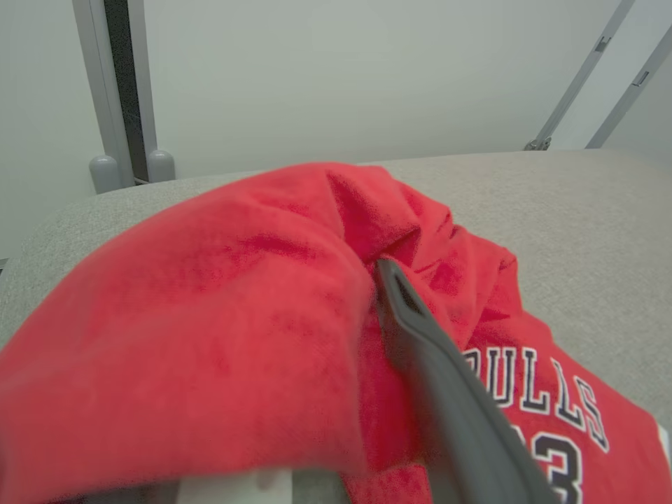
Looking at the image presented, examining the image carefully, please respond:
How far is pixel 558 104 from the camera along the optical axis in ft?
3.333

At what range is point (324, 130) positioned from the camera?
2.142 feet

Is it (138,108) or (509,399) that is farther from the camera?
(138,108)

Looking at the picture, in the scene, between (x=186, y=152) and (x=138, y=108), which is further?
(x=186, y=152)

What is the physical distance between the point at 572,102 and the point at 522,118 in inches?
7.16

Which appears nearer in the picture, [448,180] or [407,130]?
[448,180]

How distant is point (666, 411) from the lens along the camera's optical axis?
0.687ft

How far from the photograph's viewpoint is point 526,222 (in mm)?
340

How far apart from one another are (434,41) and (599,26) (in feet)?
1.780

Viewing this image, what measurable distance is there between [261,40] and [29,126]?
0.330 m

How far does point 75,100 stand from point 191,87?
149 mm

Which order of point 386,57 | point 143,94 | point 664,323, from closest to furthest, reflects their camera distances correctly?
point 664,323 → point 143,94 → point 386,57

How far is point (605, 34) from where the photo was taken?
86.4cm

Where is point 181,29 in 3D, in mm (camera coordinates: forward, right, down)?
(417, -198, -288)

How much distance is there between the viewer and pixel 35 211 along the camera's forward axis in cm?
46.9

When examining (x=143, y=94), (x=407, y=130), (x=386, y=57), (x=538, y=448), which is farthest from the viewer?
(x=407, y=130)

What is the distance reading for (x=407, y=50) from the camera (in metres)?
0.619

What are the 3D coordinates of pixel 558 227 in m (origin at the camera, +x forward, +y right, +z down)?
(0.347, 0.218, -0.025)

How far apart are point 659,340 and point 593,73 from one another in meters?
0.984

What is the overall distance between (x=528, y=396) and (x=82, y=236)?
283mm

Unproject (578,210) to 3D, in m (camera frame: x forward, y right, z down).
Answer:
(0.387, 0.265, -0.046)

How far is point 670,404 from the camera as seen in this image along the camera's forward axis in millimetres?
215

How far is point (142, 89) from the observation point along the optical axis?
44.2 centimetres
